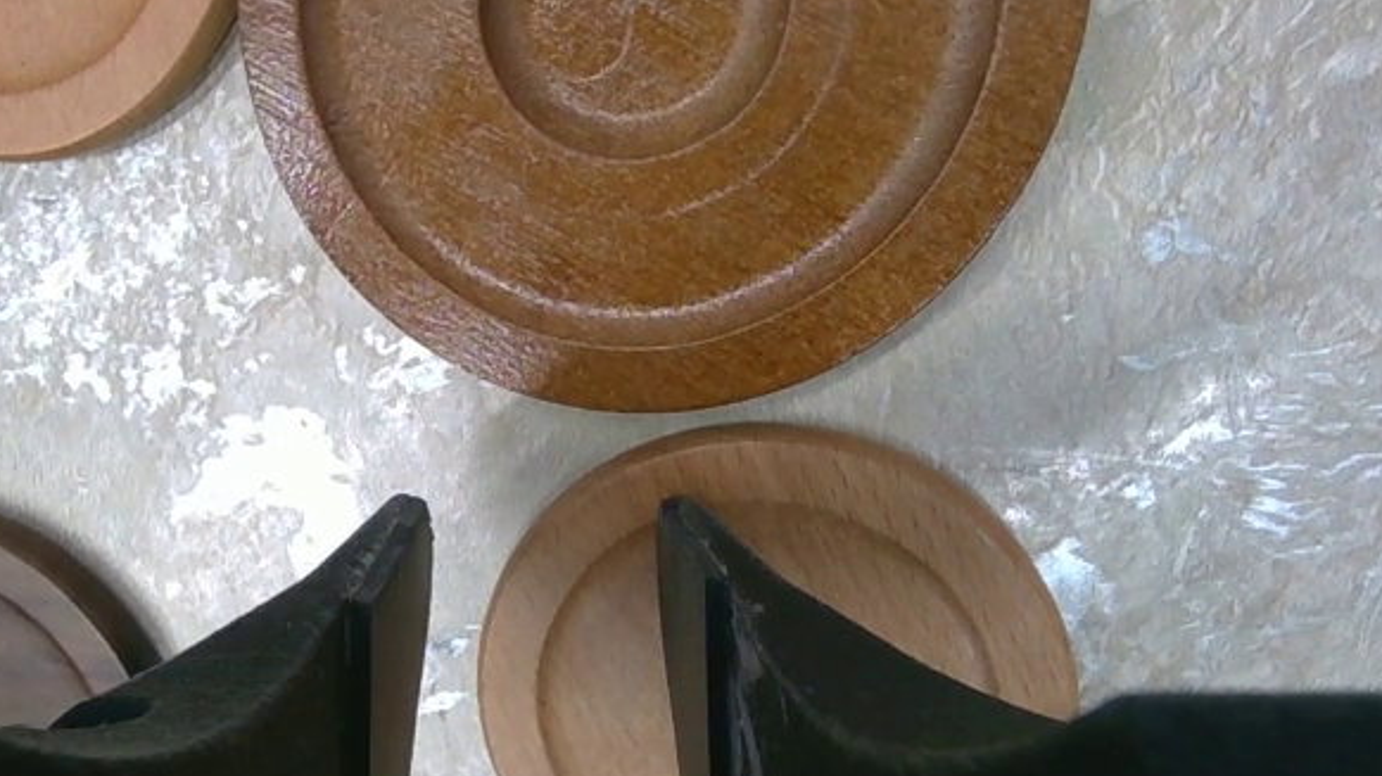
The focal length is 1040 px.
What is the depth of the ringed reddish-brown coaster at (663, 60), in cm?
13.7
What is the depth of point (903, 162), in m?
0.131
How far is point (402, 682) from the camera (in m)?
0.121
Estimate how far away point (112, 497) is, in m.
0.179
